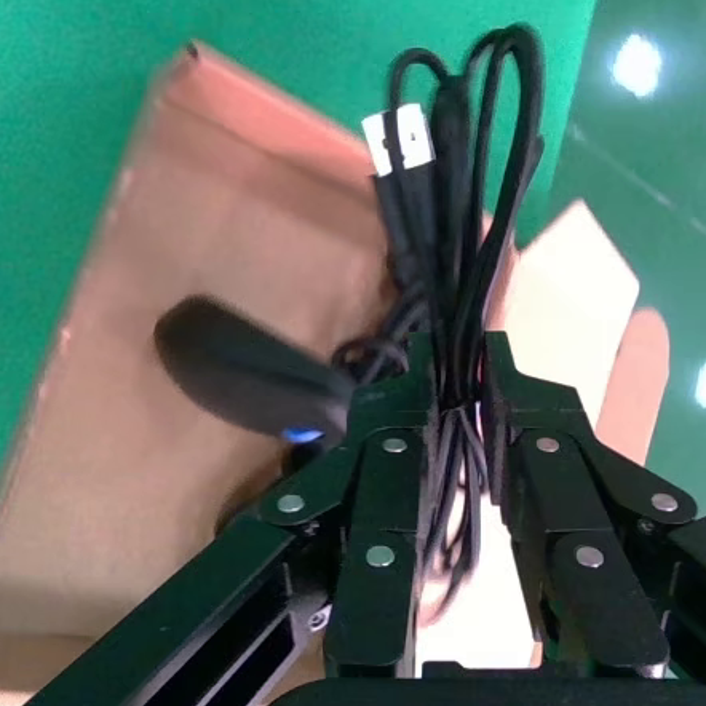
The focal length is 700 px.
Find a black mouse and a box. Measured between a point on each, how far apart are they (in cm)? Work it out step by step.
Black mouse: at (246, 369), depth ~ 28.4 cm
Box: at (123, 507), depth ~ 30.0 cm
Offset across the image ~ 8.3 cm
Depth offset = 30.0 - 28.4 = 1.6 cm
Straight-line distance = sqrt(offset across the image**2 + depth offset**2) = sqrt(8.3**2 + 1.6**2) = 8.5 cm
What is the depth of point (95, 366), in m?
0.289
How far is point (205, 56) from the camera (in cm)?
26.9
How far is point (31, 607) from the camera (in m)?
0.281
